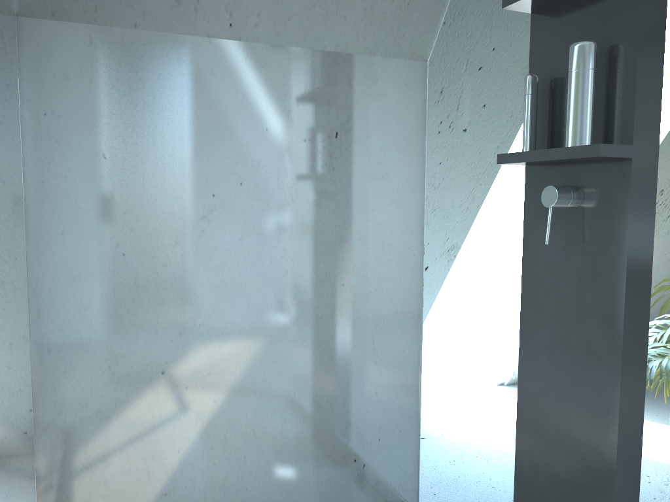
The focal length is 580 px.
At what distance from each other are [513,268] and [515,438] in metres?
0.36

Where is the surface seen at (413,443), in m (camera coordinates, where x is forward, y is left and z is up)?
(1.69, -0.23, -0.56)

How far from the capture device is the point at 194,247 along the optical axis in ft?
4.60

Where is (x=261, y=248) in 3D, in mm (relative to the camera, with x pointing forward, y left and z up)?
(1466, 186, 7)

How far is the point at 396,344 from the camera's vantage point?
5.39 ft

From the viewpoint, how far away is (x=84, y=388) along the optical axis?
1.33 m

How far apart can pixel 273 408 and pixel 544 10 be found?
1114 mm

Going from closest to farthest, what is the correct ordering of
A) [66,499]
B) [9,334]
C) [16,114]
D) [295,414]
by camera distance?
[9,334] < [16,114] < [66,499] < [295,414]

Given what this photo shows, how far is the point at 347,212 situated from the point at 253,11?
0.55 metres

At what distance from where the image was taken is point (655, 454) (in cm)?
98

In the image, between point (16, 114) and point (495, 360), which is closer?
point (16, 114)

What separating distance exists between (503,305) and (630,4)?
66 cm

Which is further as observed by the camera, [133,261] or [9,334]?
[133,261]

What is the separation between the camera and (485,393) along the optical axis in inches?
55.3

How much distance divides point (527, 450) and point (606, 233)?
48cm

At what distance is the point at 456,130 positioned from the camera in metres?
1.48

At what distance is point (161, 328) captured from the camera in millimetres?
1388

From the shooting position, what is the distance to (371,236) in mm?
1583

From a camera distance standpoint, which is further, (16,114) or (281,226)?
(281,226)

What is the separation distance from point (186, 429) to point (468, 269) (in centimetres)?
80

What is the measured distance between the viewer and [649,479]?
0.99 m

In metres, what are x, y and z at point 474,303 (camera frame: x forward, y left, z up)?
(1.43, -0.34, -0.13)

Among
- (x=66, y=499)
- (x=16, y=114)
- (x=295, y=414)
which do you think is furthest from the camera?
(x=295, y=414)
